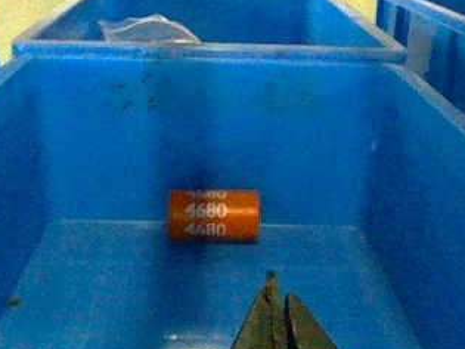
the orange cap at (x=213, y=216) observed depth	50.2 cm.
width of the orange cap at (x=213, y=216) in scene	4.3 cm.
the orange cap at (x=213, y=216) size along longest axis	7.7 cm.
